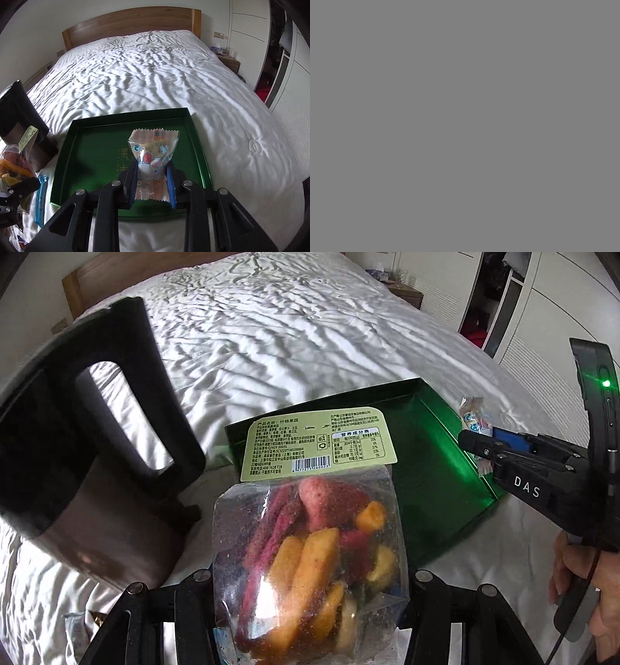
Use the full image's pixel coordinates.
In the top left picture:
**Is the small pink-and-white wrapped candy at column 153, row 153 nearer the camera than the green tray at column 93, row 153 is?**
Yes

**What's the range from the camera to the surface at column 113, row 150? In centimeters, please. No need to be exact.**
24 centimeters

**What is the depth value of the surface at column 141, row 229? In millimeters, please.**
134 millimeters

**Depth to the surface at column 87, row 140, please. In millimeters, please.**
255 millimeters

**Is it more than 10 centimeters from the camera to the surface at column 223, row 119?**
Yes

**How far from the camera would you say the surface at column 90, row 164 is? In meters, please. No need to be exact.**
0.22 meters

